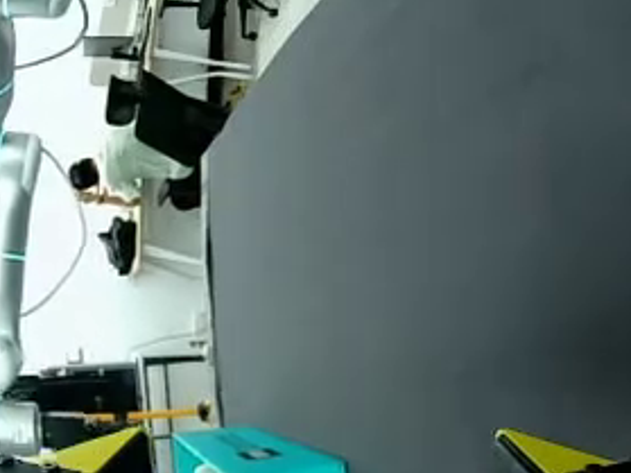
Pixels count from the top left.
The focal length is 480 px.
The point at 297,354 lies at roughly 720 millimetres from the camera.
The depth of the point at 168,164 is 2506 millimetres.
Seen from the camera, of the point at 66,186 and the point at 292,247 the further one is the point at 66,186.
